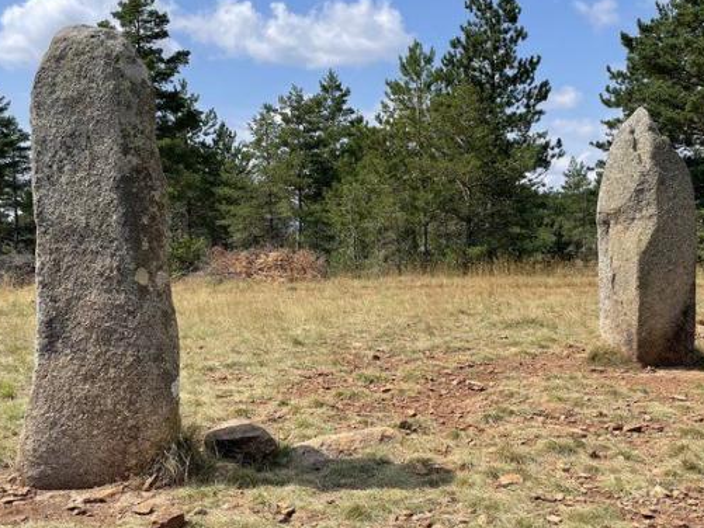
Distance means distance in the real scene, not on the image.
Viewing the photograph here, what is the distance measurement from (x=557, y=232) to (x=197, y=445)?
26702mm

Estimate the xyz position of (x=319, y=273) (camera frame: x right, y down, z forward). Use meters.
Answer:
(-0.92, 0.27, 20.23)

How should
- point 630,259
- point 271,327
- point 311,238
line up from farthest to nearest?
point 311,238 > point 271,327 > point 630,259

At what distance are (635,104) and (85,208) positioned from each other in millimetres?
21254

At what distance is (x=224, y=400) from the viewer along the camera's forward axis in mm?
6353

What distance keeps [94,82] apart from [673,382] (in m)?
5.54

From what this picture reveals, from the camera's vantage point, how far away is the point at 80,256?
170 inches

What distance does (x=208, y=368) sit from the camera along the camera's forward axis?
766cm

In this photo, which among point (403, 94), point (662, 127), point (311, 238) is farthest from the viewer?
point (311, 238)

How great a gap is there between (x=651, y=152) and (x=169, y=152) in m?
21.3

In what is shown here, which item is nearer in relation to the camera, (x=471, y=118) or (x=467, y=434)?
(x=467, y=434)

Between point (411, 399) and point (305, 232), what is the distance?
93.7ft

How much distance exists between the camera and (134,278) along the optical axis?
14.0ft

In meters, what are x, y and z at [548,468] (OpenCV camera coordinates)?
(1.28, 1.33, 4.38)

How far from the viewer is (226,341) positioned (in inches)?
356

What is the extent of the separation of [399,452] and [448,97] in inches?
673

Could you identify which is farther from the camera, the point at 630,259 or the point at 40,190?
the point at 630,259

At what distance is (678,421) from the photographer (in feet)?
17.0

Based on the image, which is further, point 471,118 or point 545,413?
point 471,118

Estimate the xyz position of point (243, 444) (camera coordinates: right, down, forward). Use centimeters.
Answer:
(-72, 120, 466)

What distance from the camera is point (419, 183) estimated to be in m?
22.1

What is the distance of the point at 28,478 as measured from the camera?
4.38 meters

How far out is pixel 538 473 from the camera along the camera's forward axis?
4.29m
